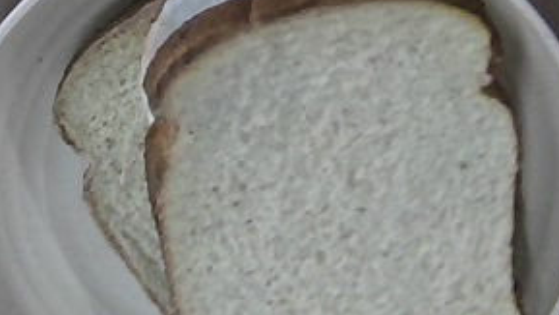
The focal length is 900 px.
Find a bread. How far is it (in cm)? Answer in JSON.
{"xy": [331, 149], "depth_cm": 24.4}
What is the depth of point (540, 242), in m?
0.286
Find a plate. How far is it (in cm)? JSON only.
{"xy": [39, 275], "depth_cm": 29.7}
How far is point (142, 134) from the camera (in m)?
0.274
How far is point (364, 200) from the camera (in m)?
0.254
